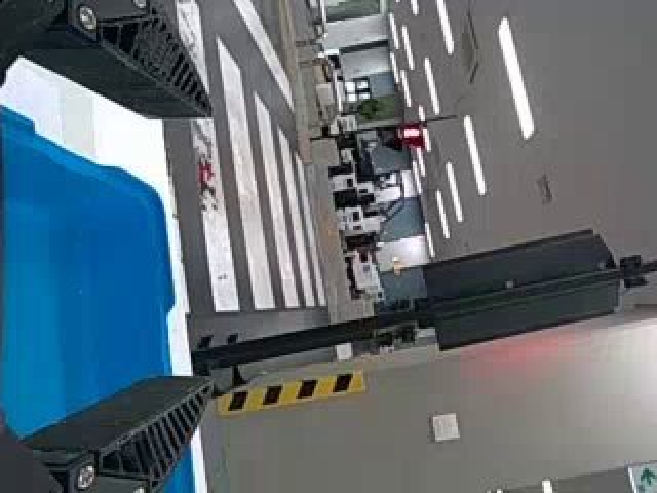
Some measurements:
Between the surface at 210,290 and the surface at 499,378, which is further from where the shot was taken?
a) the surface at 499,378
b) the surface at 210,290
b
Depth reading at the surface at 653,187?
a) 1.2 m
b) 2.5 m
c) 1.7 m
b
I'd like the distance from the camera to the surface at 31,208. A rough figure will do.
0.4 m.
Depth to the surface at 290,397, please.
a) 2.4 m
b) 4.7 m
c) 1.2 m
a
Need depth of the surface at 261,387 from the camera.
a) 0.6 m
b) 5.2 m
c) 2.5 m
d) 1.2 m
c
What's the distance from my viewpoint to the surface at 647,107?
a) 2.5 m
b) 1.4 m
a
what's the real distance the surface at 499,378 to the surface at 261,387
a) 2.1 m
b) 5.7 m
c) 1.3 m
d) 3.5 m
c
